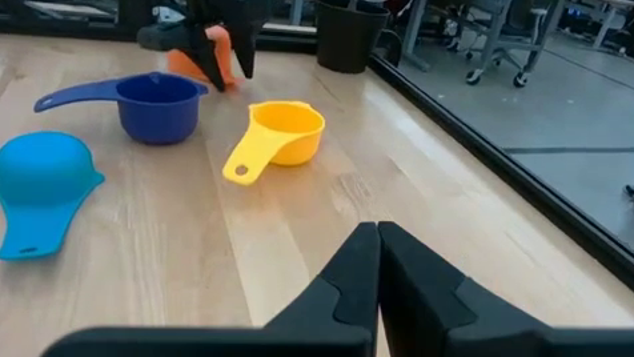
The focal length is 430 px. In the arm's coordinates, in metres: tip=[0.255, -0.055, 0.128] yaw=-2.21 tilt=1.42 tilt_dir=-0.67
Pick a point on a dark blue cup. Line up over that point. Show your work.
Dark blue cup: pixel (141, 89)
Where the gripper would land: below the picture
Gap right in the picture ≈ -0.178 m
Gap up in the picture ≈ 0.305 m
Picture right, in the arm's axes = (cos(yaw), sin(yaw)) = (cos(-2.21), sin(-2.21)) = (-0.597, -0.803)
Picture up, in the arm's axes = (-sin(yaw), cos(yaw)) = (0.803, -0.597)
Move = gap right × picture right + gap up × picture up = -0.178 × (-0.597, -0.803) + 0.305 × (0.803, -0.597) = (0.351, -0.039) m
Goal = tip + move = (0.255, -0.055) + (0.351, -0.039) = (0.606, -0.094) m
Length of the move = √(0.351² + (-0.039)²) = 0.353 m
Lined up before the move (within 0.02 m)? 0.353 ≥ 0.02, so no
